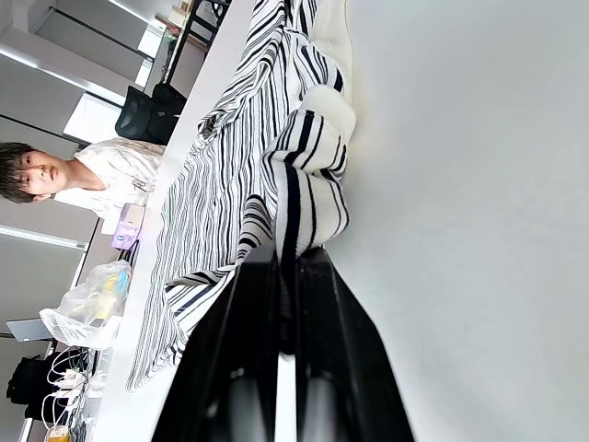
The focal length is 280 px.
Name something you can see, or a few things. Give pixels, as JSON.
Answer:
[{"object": "plastic bag", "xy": [88, 304]}]

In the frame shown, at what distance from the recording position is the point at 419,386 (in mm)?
89

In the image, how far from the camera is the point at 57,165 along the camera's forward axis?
987 millimetres

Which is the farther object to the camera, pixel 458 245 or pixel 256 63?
pixel 256 63

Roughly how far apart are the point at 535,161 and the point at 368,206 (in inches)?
2.31

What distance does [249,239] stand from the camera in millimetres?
128

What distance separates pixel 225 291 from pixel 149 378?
0.321 meters

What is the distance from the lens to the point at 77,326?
1.923 feet

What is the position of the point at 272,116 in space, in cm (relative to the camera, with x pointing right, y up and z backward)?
(-1.8, 9.1, -21.0)

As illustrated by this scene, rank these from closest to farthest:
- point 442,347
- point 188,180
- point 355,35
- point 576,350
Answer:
point 576,350 < point 442,347 < point 355,35 < point 188,180

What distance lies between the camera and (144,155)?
3.381 feet

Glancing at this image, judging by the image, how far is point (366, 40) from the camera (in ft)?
0.542

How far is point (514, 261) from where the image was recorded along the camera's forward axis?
0.262ft

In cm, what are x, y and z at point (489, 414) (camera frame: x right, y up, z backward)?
(5.1, -4.8, -7.4)

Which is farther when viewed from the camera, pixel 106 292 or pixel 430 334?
pixel 106 292

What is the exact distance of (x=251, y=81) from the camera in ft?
0.855

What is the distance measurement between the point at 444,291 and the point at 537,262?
0.026 meters

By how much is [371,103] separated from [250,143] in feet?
0.389
